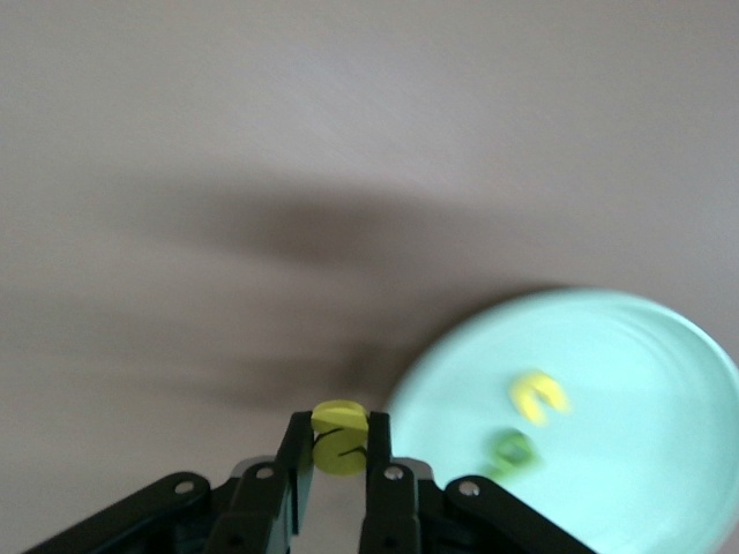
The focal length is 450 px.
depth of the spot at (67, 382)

23.3 centimetres

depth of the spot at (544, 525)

9.6 centimetres

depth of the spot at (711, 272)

23.8 centimetres

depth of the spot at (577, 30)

20.7 centimetres

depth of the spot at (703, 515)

24.9 centimetres

